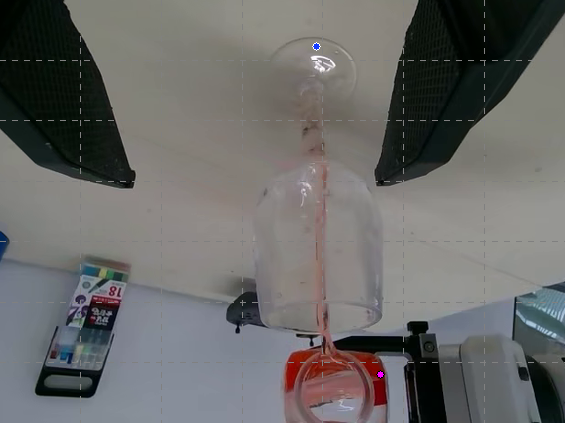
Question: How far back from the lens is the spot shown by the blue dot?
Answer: 236 mm

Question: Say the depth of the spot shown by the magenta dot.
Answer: 183 mm

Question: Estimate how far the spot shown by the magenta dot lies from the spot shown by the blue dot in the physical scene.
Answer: 201 mm

